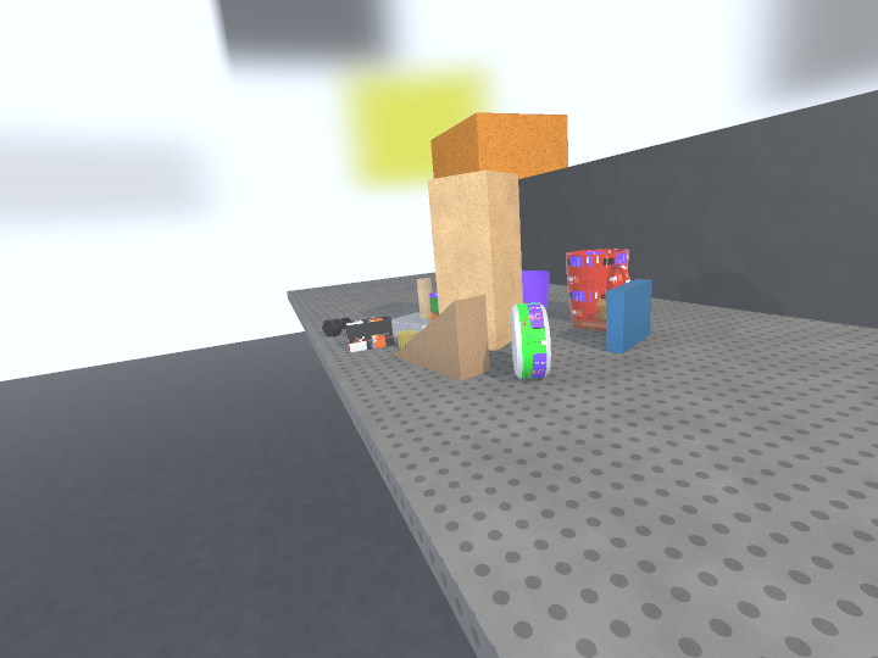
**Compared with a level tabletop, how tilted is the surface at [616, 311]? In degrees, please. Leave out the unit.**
90

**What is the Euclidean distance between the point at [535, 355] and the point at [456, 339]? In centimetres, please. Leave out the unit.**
9.2

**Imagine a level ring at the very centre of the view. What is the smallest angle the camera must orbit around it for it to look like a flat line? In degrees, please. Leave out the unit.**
14

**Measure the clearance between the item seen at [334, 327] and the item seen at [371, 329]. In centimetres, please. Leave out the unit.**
9.2

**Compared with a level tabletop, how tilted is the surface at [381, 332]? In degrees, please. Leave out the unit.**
90

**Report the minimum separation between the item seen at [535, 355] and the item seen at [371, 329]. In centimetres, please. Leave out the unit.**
21.6

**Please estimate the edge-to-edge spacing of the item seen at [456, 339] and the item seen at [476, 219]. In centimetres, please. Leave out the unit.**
2.9

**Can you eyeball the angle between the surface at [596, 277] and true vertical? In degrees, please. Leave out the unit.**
4

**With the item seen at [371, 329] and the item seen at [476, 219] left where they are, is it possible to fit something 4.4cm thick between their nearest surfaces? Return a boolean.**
true

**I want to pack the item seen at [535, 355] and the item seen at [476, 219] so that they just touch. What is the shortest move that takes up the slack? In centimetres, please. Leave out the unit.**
6.3

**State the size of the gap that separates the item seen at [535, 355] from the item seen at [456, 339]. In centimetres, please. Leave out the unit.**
2.8

